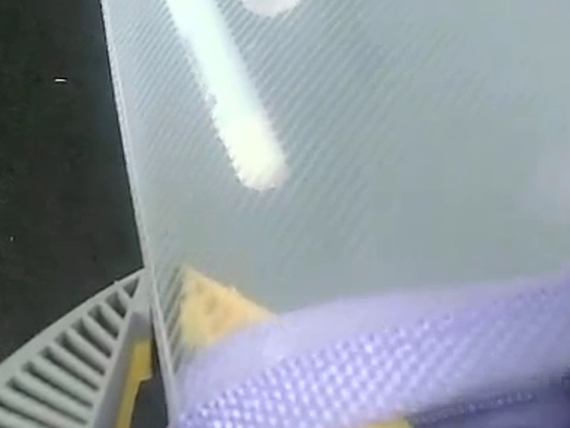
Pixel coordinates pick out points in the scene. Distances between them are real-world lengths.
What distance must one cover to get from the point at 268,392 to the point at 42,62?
0.610ft

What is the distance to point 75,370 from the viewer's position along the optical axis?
100 mm

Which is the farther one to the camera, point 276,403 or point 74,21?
point 74,21

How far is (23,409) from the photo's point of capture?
9.1cm

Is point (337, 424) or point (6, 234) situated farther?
point (6, 234)

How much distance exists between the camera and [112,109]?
238 mm

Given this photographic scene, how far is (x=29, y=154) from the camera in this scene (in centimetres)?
23.9

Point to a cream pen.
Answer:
[196, 24]

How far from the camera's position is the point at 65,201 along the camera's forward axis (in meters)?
0.243

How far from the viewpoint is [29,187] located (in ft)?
0.792

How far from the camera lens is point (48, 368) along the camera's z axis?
9.8 centimetres

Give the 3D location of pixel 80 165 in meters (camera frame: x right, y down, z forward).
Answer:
(-0.074, -0.018, 0.241)

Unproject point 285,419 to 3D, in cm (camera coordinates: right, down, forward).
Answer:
(0.0, 2.5, 8.3)

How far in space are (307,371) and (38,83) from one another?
0.186 meters

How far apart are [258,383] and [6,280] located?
7.55 inches

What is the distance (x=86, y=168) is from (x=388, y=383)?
0.182 meters

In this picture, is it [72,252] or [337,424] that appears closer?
[337,424]

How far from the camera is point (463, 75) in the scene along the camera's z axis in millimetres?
196
